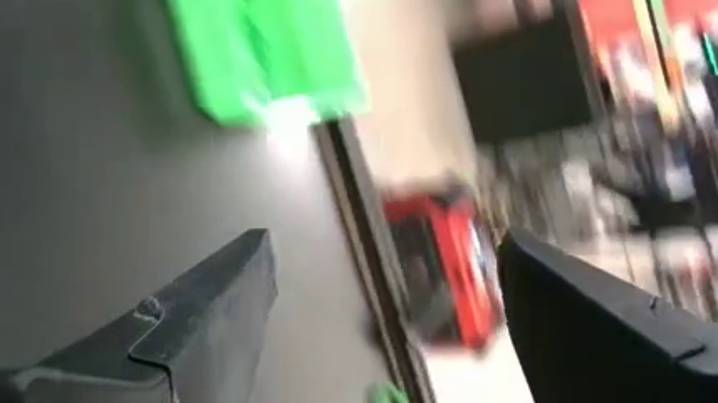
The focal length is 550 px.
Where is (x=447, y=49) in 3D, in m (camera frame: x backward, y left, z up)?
(-2.772, -0.453, 0.785)

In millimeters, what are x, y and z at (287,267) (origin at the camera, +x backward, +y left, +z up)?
(-416, 54, -50)

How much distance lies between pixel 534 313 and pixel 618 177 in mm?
3103

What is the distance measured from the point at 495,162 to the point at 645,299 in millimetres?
3039

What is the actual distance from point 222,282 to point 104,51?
29.9 centimetres

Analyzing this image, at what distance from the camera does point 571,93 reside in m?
2.580

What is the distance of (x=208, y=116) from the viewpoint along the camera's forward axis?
0.380 metres

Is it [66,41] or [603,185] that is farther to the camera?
[603,185]

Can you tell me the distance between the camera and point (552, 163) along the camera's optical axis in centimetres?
298.1

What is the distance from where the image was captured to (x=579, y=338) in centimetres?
7.8

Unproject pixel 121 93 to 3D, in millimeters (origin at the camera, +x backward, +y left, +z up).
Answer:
(-328, 147, 67)

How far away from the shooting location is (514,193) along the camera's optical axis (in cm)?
308.8

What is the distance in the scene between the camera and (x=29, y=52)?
286 millimetres

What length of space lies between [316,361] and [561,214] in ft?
9.515

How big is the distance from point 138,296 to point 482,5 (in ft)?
9.366

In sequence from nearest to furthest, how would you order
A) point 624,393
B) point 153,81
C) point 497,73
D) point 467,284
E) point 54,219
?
point 624,393 → point 54,219 → point 153,81 → point 467,284 → point 497,73

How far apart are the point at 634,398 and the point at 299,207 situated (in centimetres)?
38.1

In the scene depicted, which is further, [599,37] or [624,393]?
[599,37]

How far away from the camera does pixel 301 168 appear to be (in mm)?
450

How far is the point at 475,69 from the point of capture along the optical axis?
2733mm

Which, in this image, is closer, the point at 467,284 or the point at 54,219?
the point at 54,219

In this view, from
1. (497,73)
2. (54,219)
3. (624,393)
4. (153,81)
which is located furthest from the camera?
(497,73)

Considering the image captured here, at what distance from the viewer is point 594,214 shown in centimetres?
300.4
